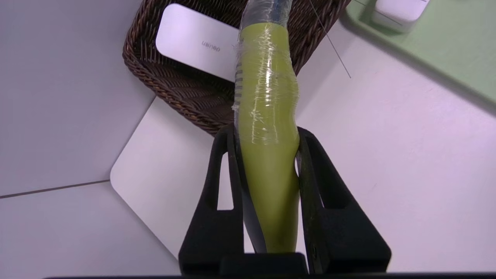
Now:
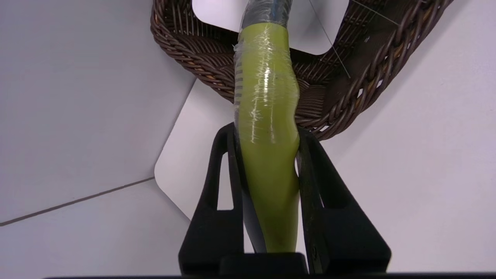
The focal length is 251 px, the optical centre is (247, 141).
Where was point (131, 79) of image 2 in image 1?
[100, 91]
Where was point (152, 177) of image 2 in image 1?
[107, 180]
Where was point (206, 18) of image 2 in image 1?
[167, 52]
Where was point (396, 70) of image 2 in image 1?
hidden
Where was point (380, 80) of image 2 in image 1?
hidden
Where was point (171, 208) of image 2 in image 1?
[122, 207]
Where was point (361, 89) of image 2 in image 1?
hidden
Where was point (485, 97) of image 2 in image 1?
[350, 123]
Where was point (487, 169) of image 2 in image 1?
[352, 171]
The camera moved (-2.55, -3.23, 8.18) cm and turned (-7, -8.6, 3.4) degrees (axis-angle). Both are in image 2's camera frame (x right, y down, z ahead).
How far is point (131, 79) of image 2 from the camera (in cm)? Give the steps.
Match in image 1: (100, 91)
Lens distortion: small
With the camera's turn undone = (100, 91) rotated by (7, 8.6, -3.4) degrees = (140, 71)
Shift in x = 140 − 131 = 9 px, too small to triangulate
Depth ≈ 27.0 cm
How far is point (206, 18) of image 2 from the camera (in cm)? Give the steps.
Match in image 1: (167, 52)
Lens distortion: small
With the camera's turn undone = (167, 52) rotated by (7, 8.6, -3.4) degrees = (198, 24)
Shift in x = 198 − 206 = -8 px, too small to triangulate
Depth ≈ 22.2 cm
